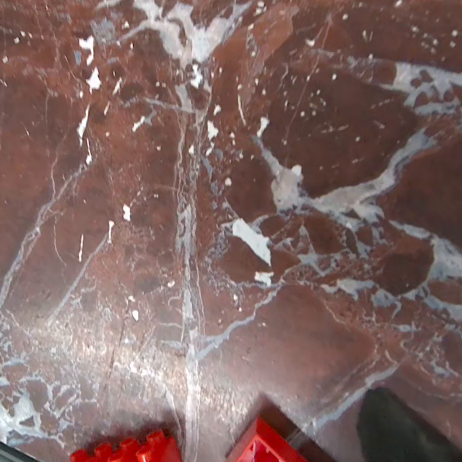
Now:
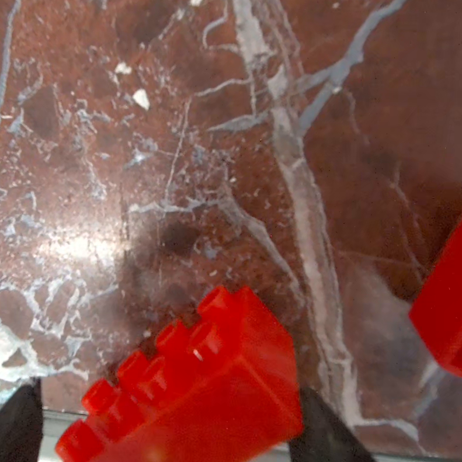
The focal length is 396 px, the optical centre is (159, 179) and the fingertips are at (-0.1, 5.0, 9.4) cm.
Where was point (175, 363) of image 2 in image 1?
[127, 458]
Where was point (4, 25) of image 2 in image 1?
[87, 257]
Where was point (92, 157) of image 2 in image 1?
[105, 331]
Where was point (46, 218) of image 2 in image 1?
[73, 351]
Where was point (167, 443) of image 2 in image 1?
out of view
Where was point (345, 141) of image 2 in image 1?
[215, 370]
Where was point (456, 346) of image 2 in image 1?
out of view
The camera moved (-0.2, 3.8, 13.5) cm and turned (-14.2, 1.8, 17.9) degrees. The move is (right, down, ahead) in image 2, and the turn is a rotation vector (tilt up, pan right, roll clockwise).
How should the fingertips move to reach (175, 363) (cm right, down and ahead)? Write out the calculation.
Same point in image 1: (127, 458)
Lens distortion: small, but non-square pixels can throw off triangulation
Depth by eye: about 9.1 cm
Right of the camera: about 0.4 cm
Down from the camera: about 4.0 cm
Offset = (right, down, depth) - fingertips = (0.4, 4.0, 9.1) - (-0.1, 5.0, 9.4) = (0.5, -1.0, -0.3) cm
Between the fingers? maybe
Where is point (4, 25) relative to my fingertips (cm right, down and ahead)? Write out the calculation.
Same point in image 1: (87, 257)
Lens distortion: small, but non-square pixels can throw off triangulation
Depth by eye: about 11.1 cm
Right of the camera: about -4.3 cm
Down from the camera: about -4.0 cm
Offset = (right, down, depth) - fingertips = (-4.3, -4.0, 11.1) - (-0.1, 5.0, 9.4) = (-4.2, -9.0, 1.7) cm
Between the fingers? no
